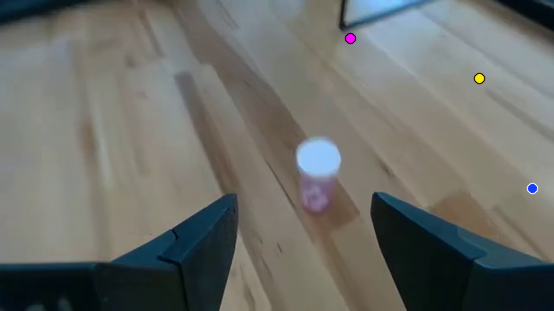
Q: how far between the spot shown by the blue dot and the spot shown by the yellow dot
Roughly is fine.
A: 5 inches
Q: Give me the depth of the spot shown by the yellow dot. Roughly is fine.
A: 11 inches
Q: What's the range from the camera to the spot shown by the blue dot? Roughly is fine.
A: 9 inches
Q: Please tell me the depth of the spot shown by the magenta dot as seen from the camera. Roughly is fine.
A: 13 inches
